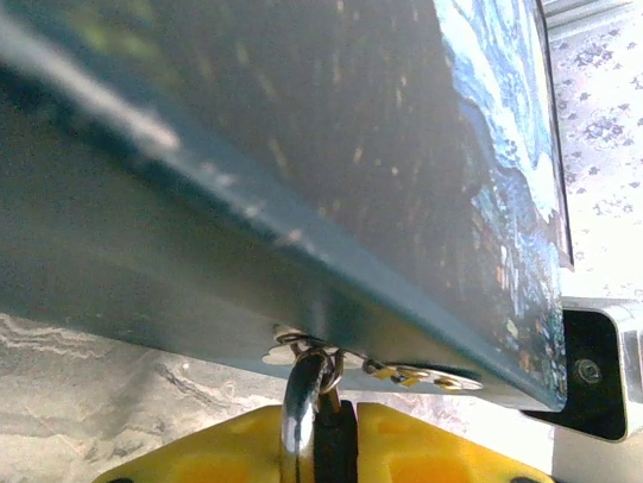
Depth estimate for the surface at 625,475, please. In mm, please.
150 mm

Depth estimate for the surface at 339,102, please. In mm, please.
46 mm

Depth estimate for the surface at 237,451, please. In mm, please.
70 mm

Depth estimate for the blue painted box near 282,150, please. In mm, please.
38 mm

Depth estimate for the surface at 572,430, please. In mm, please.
154 mm

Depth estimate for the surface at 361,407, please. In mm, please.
85 mm

